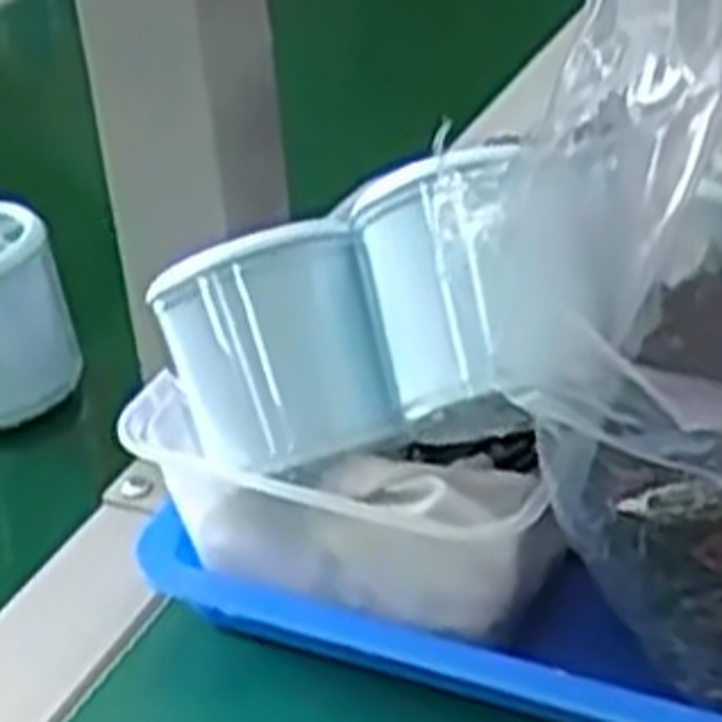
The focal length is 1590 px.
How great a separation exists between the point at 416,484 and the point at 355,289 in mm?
50

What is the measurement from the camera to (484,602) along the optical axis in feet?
1.272

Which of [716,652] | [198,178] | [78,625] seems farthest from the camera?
[78,625]

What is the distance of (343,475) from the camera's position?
38.6cm

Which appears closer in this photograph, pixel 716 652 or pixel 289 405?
pixel 716 652

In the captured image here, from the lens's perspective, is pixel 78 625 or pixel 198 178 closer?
pixel 198 178

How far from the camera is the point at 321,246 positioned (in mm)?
387

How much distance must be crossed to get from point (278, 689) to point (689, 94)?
0.180 metres

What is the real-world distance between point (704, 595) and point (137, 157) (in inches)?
7.99

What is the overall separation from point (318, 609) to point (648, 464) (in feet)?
0.342

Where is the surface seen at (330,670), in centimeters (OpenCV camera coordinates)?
(-0.8, 7.9, 40.4)

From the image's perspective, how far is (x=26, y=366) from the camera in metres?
0.522

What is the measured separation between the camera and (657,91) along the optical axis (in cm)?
34.7

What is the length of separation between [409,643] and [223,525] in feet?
0.184

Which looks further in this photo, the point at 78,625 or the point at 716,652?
the point at 78,625

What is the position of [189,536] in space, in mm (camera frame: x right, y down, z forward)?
(-45, 46, 416)

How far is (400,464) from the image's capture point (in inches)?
15.23

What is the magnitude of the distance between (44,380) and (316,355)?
0.553 feet

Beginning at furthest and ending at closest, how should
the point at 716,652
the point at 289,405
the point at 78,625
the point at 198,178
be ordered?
the point at 78,625
the point at 198,178
the point at 289,405
the point at 716,652

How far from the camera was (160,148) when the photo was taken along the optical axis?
445 millimetres

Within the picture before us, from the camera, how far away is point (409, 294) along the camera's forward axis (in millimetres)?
375

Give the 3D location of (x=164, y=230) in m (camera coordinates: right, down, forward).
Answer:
(-0.055, -0.036, 0.452)

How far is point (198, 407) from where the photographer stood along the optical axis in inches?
15.73
